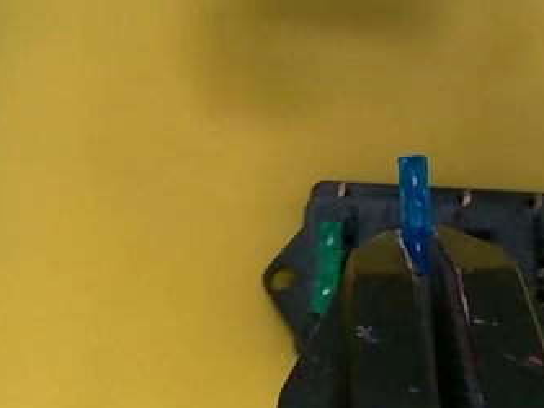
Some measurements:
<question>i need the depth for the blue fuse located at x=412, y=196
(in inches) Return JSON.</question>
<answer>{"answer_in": 3.7}</answer>
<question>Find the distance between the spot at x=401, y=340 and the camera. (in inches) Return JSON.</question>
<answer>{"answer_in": 2.6}</answer>
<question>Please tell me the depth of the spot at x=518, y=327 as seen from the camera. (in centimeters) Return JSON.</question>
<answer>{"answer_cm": 6.6}</answer>
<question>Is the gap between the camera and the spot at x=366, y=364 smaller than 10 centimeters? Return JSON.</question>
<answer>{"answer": true}</answer>
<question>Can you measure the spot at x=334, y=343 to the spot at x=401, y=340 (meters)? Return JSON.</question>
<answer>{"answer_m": 0.008}</answer>
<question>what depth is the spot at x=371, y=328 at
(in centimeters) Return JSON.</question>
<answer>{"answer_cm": 6.7}</answer>
